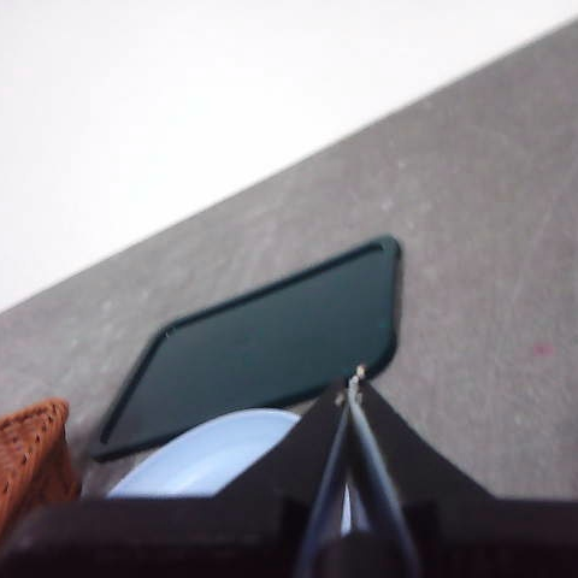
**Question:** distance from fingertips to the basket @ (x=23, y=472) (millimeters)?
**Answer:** 314 mm

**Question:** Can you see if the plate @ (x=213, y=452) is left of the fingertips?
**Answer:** Yes

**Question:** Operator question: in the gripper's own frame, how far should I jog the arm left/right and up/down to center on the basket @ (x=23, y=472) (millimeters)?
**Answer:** 206 mm to the left / 161 mm down

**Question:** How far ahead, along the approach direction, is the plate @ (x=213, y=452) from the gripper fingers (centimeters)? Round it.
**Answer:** 18 cm

